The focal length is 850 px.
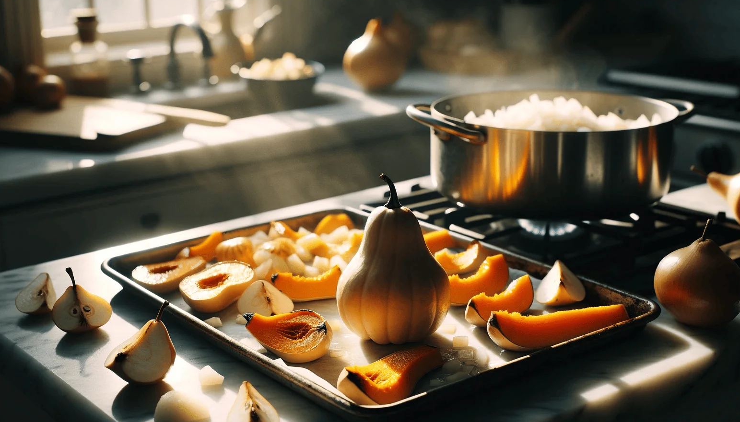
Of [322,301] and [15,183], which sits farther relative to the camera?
[15,183]

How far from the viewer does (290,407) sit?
0.79 meters

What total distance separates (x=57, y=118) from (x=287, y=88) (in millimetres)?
645

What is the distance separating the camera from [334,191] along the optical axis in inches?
92.7

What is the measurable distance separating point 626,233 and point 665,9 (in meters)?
2.32

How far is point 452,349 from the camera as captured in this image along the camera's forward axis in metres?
0.88

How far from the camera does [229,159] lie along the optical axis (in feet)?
6.93

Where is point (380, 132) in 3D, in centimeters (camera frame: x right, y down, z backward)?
(3, -22, -243)

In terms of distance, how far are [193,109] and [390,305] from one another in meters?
1.97

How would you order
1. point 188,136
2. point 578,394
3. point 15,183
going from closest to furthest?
point 578,394
point 15,183
point 188,136

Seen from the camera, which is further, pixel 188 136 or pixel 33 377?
pixel 188 136

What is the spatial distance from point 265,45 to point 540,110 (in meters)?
2.05

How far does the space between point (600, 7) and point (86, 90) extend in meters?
2.15

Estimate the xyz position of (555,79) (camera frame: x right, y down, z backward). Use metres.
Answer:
(0.64, -0.46, -2.94)

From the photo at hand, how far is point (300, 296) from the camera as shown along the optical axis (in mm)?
1029

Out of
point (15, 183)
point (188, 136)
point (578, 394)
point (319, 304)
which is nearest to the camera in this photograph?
point (578, 394)

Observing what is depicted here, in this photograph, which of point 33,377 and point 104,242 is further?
point 104,242

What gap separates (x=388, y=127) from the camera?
2.44 meters

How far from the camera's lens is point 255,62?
8.87 feet

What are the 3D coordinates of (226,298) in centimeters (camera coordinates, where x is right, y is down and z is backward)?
(-17, 10, -99)

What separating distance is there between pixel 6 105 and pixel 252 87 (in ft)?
2.19

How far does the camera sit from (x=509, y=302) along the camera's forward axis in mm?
953

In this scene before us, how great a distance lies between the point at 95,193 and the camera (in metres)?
1.94
